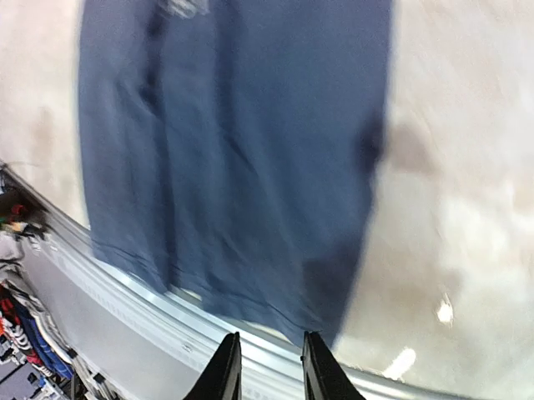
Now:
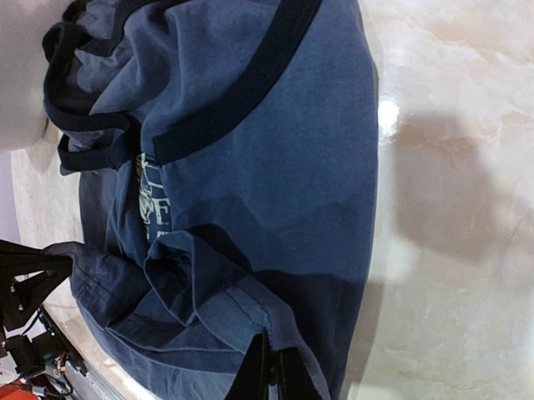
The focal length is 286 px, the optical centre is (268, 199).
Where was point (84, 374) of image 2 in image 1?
[44, 237]
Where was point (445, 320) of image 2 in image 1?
out of view
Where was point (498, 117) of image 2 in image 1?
out of view
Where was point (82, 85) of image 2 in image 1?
out of view
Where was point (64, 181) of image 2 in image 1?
out of view
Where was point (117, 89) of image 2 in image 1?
out of view
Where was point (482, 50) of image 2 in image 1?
out of view
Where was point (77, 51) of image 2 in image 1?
out of view
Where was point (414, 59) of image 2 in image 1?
out of view
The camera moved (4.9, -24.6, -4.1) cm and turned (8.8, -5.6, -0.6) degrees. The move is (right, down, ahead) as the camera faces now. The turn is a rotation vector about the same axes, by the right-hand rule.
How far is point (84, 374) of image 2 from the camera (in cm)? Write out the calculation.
Match in image 1: (44, 237)
Lens distortion: too large to triangulate
Estimated depth ~ 42.6 cm
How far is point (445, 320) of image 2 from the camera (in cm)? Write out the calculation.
Match in image 1: out of view, so can't triangulate
Estimated depth ~ 11.6 cm
